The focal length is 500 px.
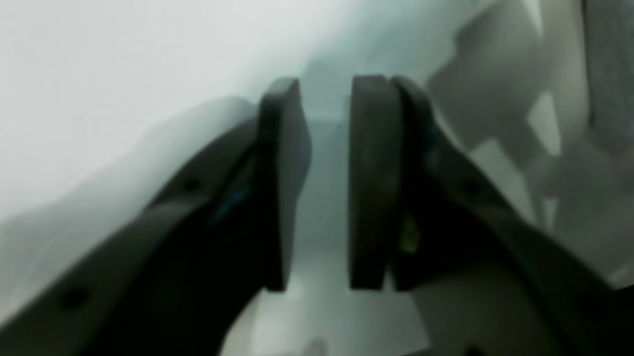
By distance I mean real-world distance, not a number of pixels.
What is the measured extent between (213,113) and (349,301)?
2.83 inches

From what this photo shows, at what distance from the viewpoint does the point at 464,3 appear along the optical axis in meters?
0.148

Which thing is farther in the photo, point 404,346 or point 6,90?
point 404,346

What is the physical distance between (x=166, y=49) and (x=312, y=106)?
0.041 meters

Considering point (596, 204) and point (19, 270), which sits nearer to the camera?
point (19, 270)

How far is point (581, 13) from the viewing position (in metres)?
0.163

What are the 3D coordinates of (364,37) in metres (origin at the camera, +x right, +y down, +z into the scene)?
(0.014, -0.041, 0.140)

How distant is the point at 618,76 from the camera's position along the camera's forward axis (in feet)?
0.516

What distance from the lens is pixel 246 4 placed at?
0.130 m

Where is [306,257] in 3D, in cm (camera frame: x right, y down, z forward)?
(-0.3, 2.3, 14.9)

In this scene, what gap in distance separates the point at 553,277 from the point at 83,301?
6.1 centimetres

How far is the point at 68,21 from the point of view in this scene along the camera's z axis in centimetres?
11.8

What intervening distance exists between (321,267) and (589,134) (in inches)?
4.42

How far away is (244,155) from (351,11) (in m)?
0.065

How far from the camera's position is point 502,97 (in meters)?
0.161

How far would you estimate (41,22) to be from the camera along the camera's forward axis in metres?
0.116

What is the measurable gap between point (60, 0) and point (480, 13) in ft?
0.386

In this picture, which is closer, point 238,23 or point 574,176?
point 238,23

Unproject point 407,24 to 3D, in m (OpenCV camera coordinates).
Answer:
(0.027, -0.046, 0.143)

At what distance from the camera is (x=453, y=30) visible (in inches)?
5.86

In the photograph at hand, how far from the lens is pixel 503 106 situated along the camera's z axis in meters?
0.162
